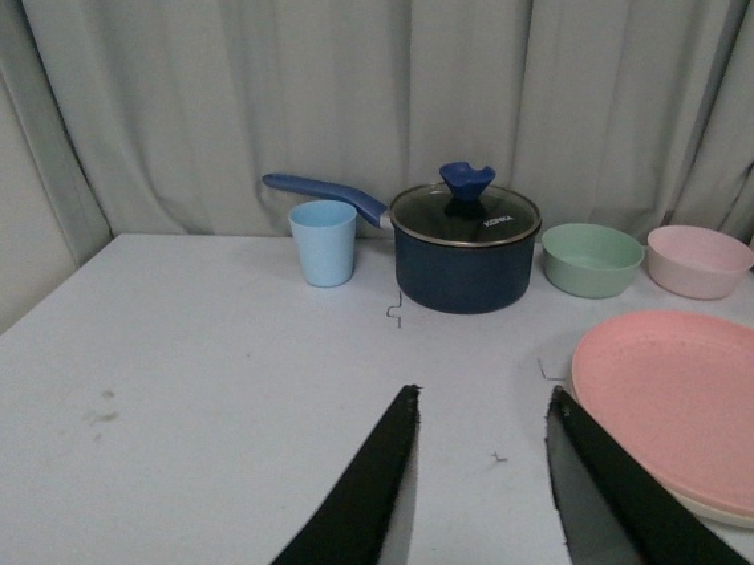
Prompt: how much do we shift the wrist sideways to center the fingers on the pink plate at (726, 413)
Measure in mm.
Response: 247mm to the right

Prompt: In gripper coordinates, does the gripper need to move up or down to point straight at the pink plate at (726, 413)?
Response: down

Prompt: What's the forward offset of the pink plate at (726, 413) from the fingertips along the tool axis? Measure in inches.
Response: 9.8in

